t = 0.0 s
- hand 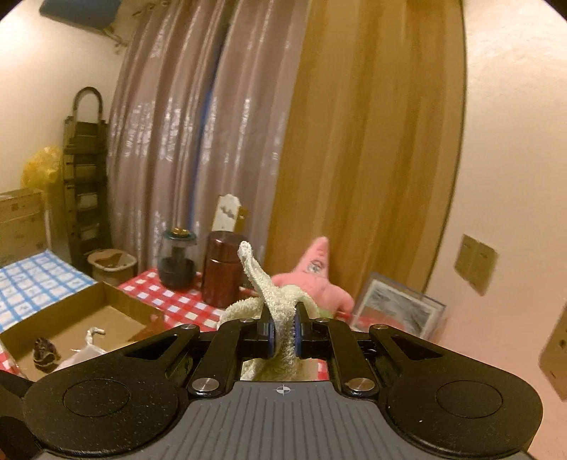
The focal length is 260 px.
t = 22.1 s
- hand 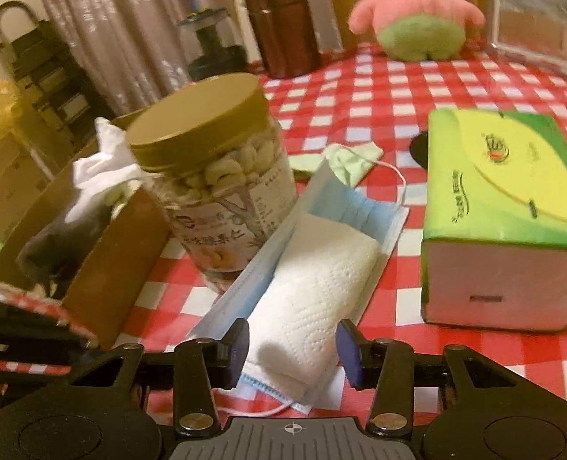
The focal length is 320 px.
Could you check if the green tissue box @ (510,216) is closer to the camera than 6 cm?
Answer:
no
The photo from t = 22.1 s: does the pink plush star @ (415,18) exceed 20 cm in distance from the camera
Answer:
yes
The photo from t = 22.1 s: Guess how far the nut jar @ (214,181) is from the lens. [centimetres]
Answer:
The camera is 17.7 cm from the nut jar @ (214,181).
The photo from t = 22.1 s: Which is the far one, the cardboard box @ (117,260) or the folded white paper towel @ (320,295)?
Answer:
The cardboard box lies farther out.
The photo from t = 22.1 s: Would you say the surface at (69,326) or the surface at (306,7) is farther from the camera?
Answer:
The surface at (306,7) is further away.
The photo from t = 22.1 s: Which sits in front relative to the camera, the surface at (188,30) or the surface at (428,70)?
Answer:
Looks like the surface at (428,70).
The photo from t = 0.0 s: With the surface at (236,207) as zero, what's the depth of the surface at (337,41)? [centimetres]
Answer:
Close to -68.0 cm.
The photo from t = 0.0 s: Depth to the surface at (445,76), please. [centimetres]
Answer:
Approximately 53.6 cm.
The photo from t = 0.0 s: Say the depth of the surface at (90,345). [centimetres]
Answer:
The surface at (90,345) sits about 39.5 cm away.
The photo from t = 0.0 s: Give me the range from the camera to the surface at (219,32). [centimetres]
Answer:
Maybe 141.6 cm.
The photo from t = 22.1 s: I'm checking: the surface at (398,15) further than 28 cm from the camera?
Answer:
yes
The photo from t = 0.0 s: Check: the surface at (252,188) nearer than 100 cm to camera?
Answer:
no
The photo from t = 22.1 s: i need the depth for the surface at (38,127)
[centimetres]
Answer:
About 150.9 cm.
